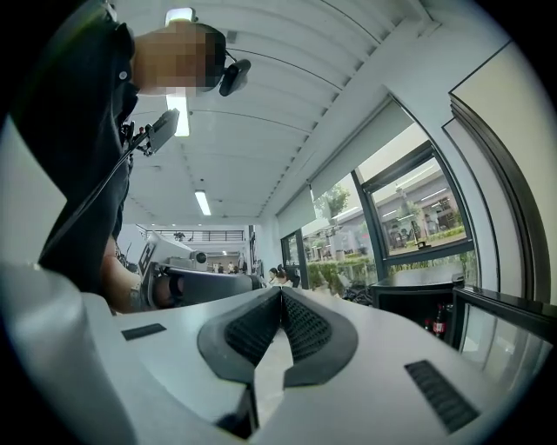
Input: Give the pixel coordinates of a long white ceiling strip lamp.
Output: (183, 125)
